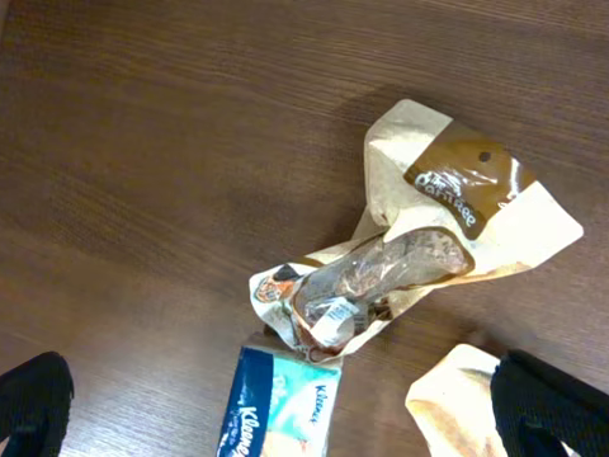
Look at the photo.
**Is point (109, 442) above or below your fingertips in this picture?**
below

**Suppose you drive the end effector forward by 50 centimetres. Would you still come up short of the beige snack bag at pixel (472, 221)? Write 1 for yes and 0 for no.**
0

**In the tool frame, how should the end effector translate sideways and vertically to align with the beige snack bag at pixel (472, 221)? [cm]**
right by 12.7 / down by 5.0

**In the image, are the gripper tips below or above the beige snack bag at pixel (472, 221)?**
below

